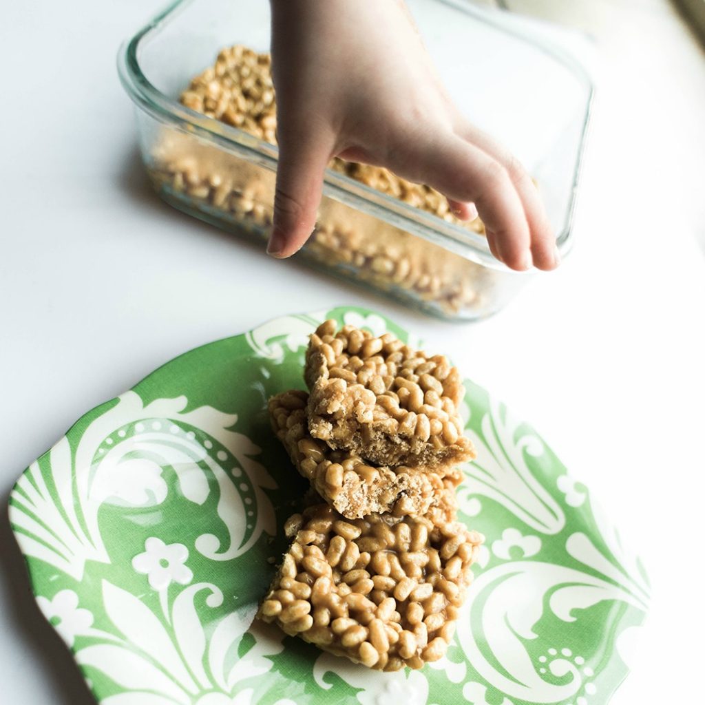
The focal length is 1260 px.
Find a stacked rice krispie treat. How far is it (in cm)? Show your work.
Position in the image: (374, 501)
Edge pixels: (368, 332), (376, 668)
Apparent span = sqrt((376 - 368)^2 + (668 - 332)^2) = 336 px
Actual span ≈ 9.8 cm
Depth = focal length * actual span / apparent span = 1260 * 9.8 / 336 = 36.8 cm
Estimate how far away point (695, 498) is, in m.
0.44
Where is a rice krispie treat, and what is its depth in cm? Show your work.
Position in the image: (372, 586)
Edge pixels: (272, 584), (465, 586)
Apparent span = sqrt((465 - 272)^2 + (586 - 584)^2) = 193 px
Actual span ≈ 5.5 cm
Depth = focal length * actual span / apparent span = 1260 * 5.5 / 193 = 35.9 cm
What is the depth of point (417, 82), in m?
0.37
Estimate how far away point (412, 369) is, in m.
0.39
